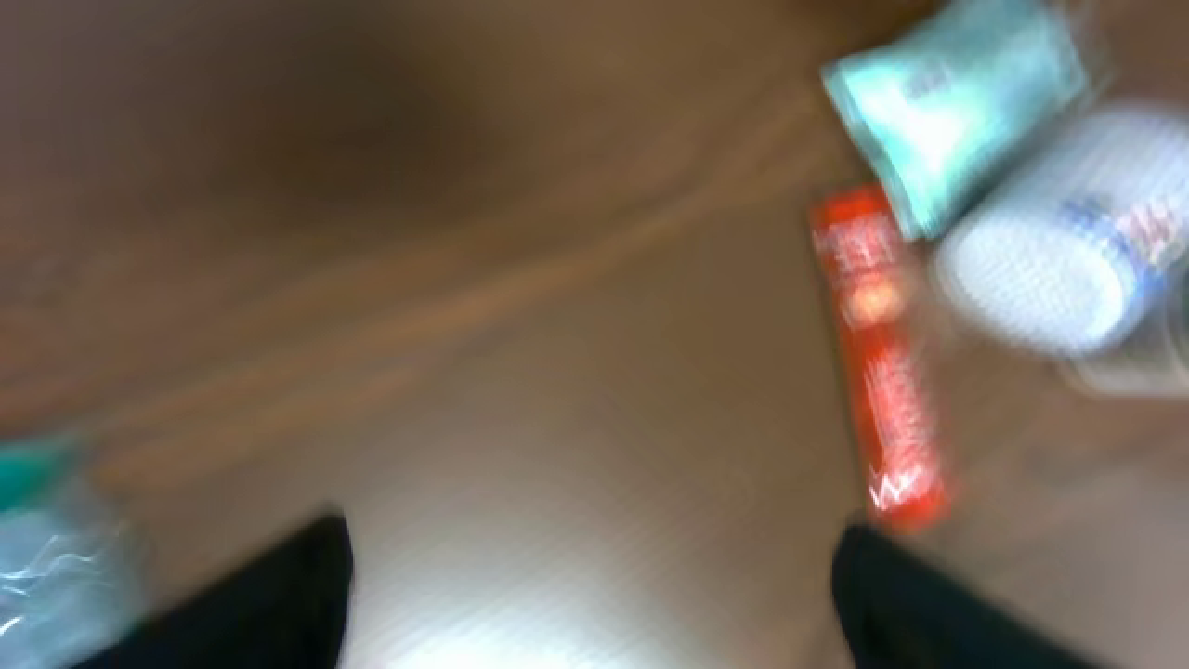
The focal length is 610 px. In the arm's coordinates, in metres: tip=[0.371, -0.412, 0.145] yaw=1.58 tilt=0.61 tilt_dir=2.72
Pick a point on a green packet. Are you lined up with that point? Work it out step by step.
Green packet: at (942, 95)
Where the gripper would land if lowered vertically: (490, 451)
Offset right in the picture ≈ 0.195 m
Offset up in the picture ≈ 0.160 m
Picture right, in the arm's axes = (cos(yaw), sin(yaw)) = (cos(1.58), sin(1.58)) = (-0.009, 1.000)
Picture up, in the arm's axes = (-sin(yaw), cos(yaw)) = (-1.000, -0.009)
Move = offset right × picture right + offset up × picture up = 0.195 × (-0.009, 1.000) + 0.160 × (-1.000, -0.009) = (-0.162, 0.194) m
Target = tip + move = (0.371, -0.412) + (-0.162, 0.194) = (0.209, -0.218) m
Length of the move = √((-0.162)² + 0.194²) = 0.253 m
Lined up (within 0.02 m)? 0.253 ≥ 0.02, so no
